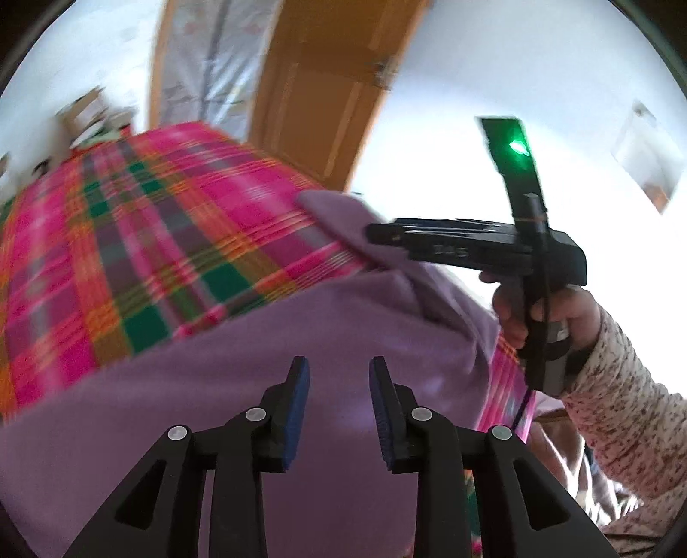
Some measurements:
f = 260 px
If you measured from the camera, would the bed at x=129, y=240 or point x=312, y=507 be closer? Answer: point x=312, y=507
